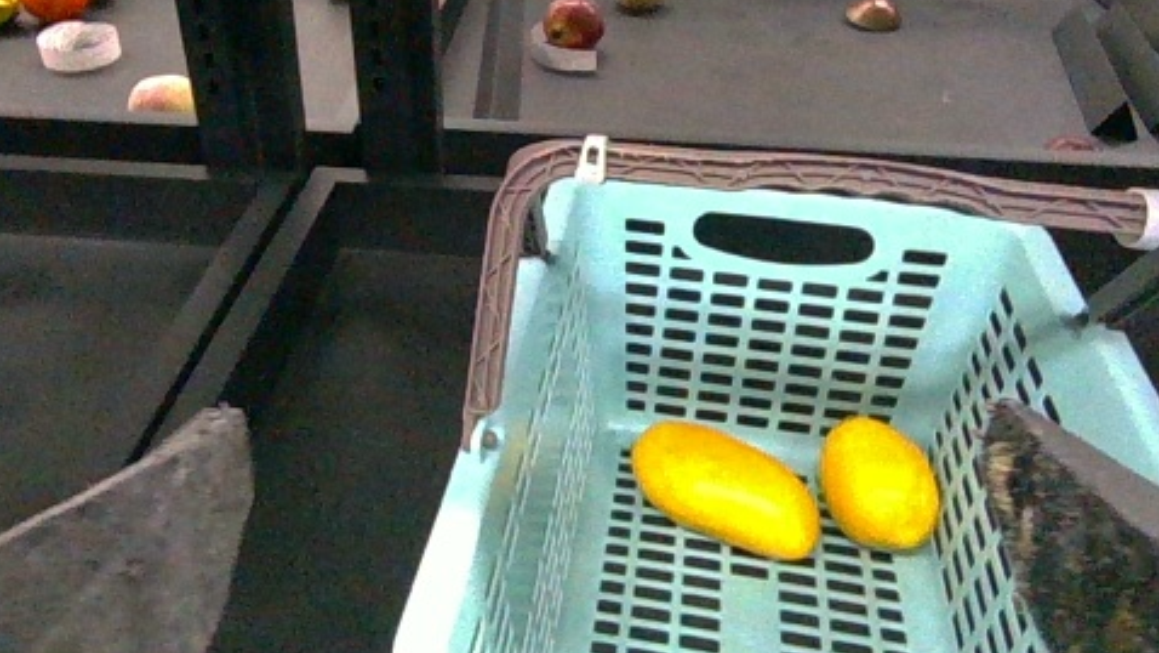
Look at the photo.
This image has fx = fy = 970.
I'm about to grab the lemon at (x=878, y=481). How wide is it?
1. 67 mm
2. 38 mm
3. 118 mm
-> 1.
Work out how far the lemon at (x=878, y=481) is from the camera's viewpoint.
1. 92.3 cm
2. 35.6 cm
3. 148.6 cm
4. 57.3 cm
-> 4.
